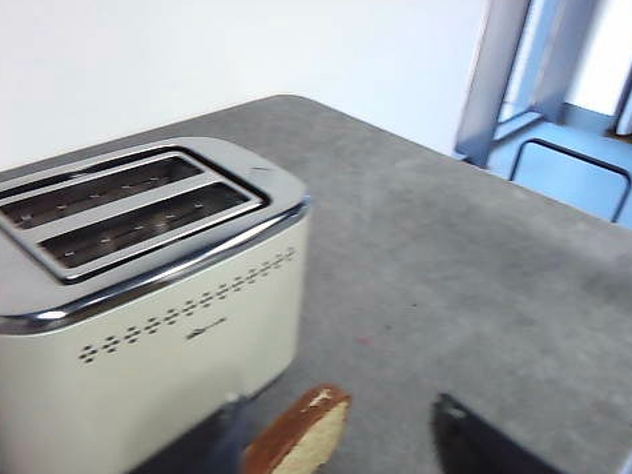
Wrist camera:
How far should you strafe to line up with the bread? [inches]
1.0 inches to the left

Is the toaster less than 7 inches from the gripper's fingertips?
no

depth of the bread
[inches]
12.8 inches

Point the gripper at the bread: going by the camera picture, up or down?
down

